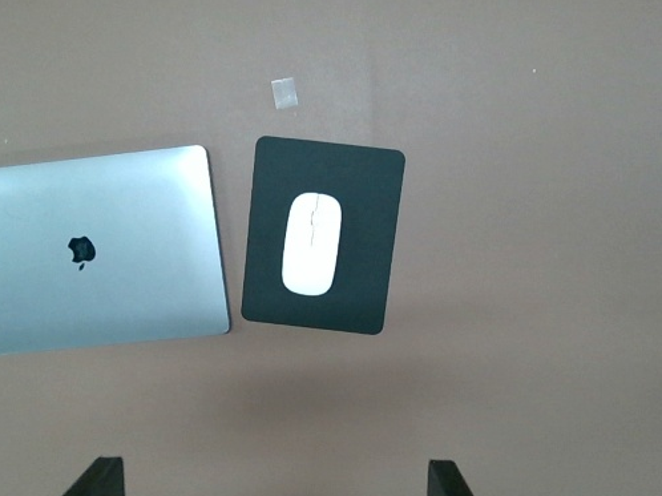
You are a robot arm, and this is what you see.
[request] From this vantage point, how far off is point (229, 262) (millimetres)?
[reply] 575 mm
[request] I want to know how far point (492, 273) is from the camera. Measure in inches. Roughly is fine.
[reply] 23 in
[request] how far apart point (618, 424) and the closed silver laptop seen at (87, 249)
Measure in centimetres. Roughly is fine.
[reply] 64 cm
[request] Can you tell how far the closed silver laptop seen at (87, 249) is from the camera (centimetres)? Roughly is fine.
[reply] 56 cm
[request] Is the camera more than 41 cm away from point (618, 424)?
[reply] Yes
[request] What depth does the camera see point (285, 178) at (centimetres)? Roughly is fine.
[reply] 56 cm
